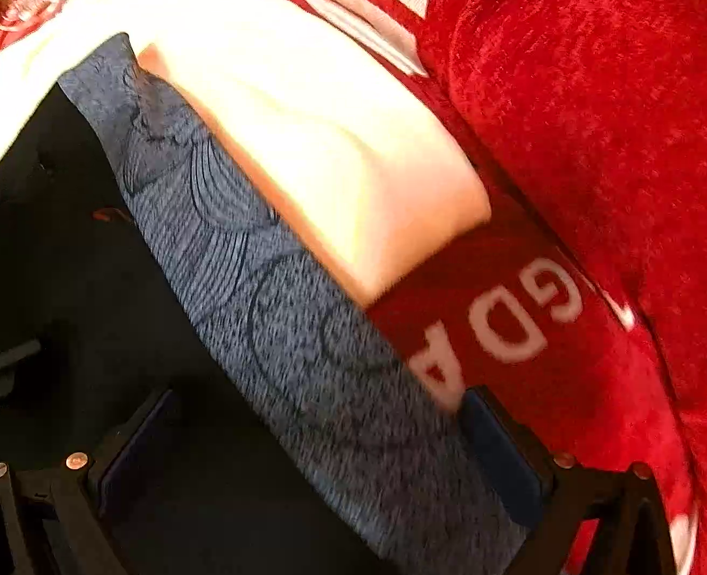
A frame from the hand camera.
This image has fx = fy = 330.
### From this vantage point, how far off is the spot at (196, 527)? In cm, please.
8.4 cm

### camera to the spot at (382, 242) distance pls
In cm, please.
11.3 cm

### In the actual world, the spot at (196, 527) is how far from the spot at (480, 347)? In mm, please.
119 mm

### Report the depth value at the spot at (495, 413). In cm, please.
8.7 cm

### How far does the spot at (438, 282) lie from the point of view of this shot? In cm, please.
11.4 cm

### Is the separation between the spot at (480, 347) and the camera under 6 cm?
no

